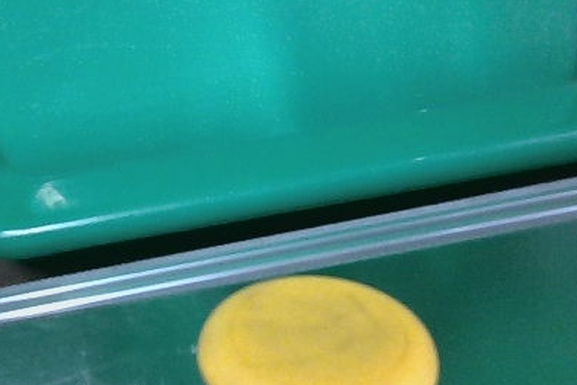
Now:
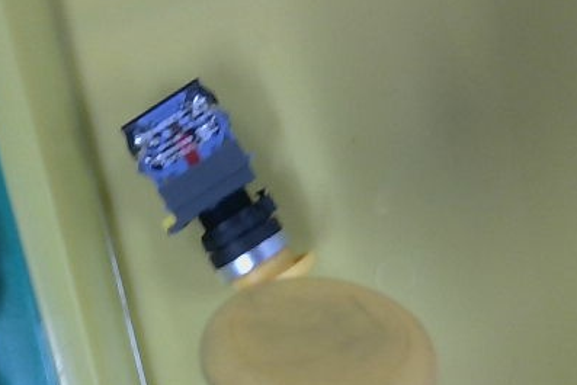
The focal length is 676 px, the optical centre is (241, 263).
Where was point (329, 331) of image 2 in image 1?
moved
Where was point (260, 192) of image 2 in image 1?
out of view
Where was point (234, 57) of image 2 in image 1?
out of view
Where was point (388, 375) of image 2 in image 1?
moved
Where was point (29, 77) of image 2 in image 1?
out of view
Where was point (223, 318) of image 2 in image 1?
moved
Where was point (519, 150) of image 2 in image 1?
out of view
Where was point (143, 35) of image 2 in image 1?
out of view
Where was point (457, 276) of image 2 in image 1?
out of view
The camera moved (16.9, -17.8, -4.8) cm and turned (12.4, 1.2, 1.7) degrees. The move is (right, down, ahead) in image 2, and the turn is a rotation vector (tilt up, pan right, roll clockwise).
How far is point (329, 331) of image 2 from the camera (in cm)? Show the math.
In image 1: it moved, so can't triangulate
Estimated depth: about 12.6 cm
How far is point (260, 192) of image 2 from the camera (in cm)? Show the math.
In image 1: out of view, so can't triangulate
Estimated depth: about 24.3 cm
